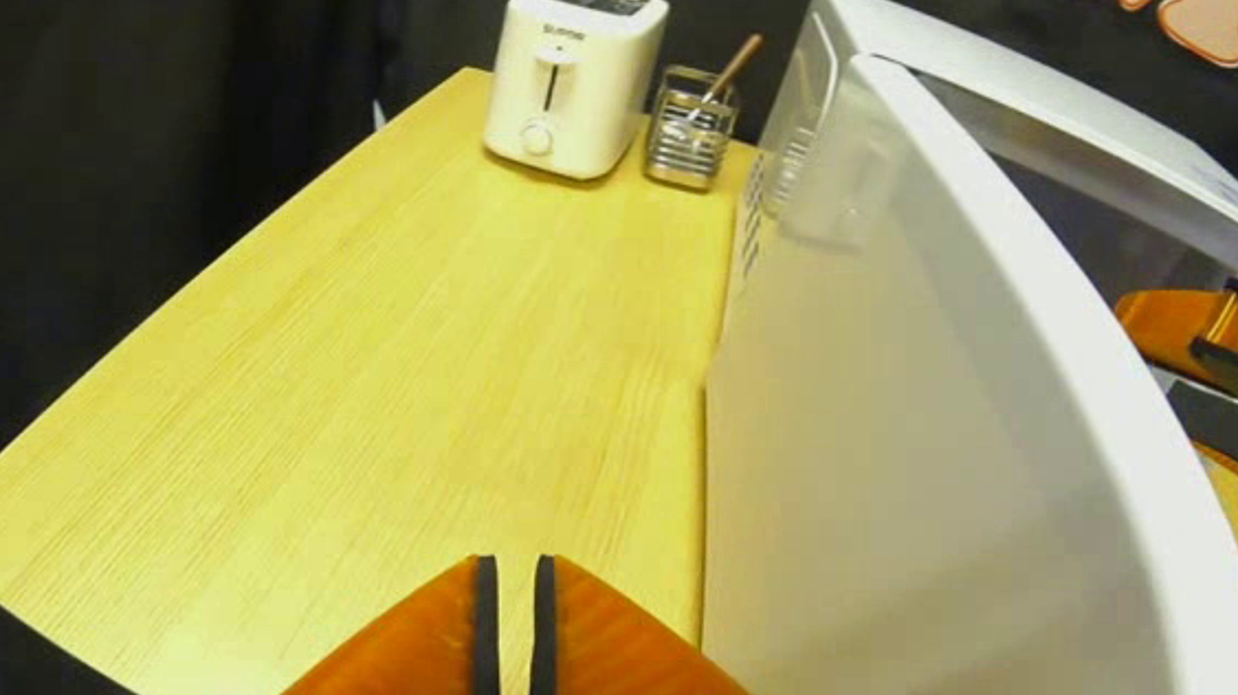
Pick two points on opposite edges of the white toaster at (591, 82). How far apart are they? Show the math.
True size ≈ 13.7 cm
Edge pixels: (496, 56), (647, 97)
Size in the image = sqrt((647 - 496)^2 + (97 - 56)^2) = 156 px
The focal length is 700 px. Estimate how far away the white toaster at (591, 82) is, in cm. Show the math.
Distance from the camera = focal length * true size / size in the image = 700 * 13.7 / 156 = 61.5 cm
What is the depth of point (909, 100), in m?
0.239
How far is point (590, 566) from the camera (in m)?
0.304
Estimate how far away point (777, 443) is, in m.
0.269
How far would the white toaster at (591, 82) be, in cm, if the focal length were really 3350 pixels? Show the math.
Distance from the camera = focal length * true size / size in the image = 3350 * 13.7 / 156 = 294.2 cm
